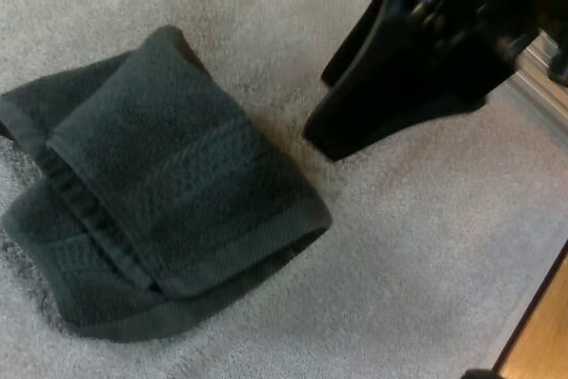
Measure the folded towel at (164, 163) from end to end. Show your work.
Real size ≈ 14.3 cm
Opposite edges: (13, 237), (252, 122)
Size in pixels = sqrt((252 - 13)^2 + (237 - 122)^2) = 265 px
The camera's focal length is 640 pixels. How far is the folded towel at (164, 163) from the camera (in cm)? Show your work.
Distance from the camera = focal length * real size / size in pixels = 640 * 14.3 / 265 = 34.5 cm
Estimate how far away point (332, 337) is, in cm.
38.0
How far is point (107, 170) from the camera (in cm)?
33.8
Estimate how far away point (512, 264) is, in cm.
45.5
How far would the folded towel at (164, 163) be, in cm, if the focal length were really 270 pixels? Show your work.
Distance from the camera = focal length * real size / size in pixels = 270 * 14.3 / 265 = 14.6 cm
